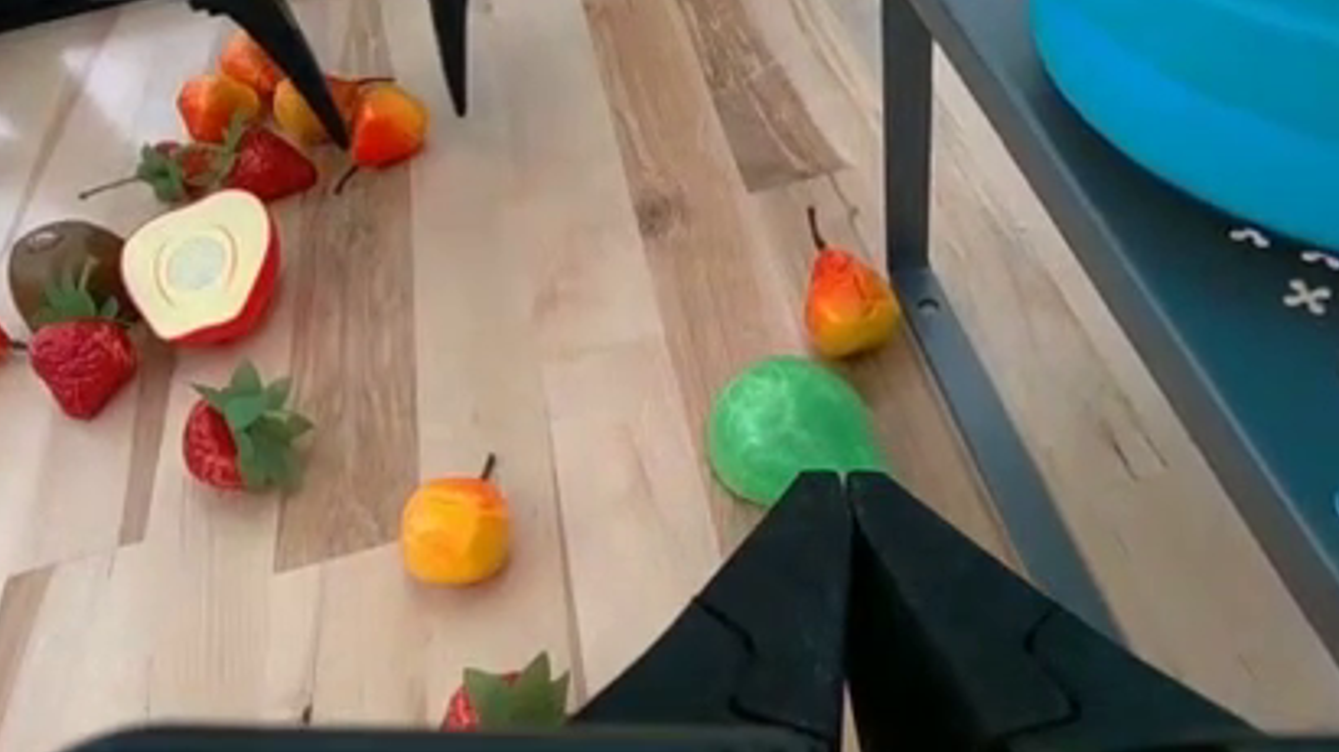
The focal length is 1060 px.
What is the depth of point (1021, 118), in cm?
20.6
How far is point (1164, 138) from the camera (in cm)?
16.5
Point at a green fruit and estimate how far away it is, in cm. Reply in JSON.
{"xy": [790, 424], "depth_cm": 31.1}
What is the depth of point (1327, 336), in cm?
15.8
